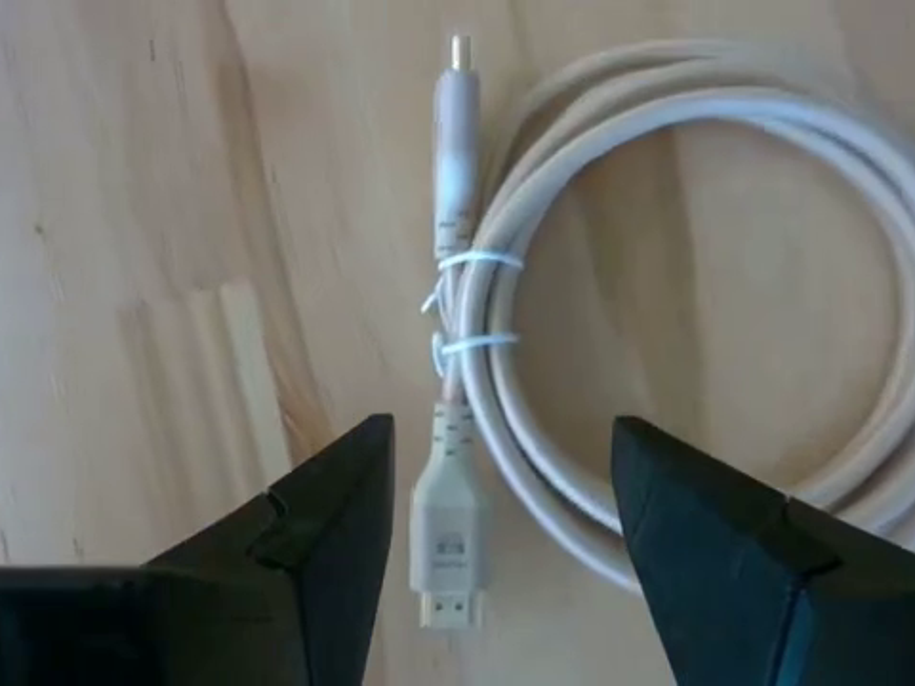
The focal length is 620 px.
Operator: left or right to line up w/ the coil seen at (731, 303)?
Robot: right
Operator: Along the approach axis only, how far from the fingertips to the coil seen at (731, 303)?
Robot: 7.0 cm
Operator: How much should the hand move up or down, in its own frame, to line up with the coil seen at (731, 303)?
Robot: up by 0.8 cm
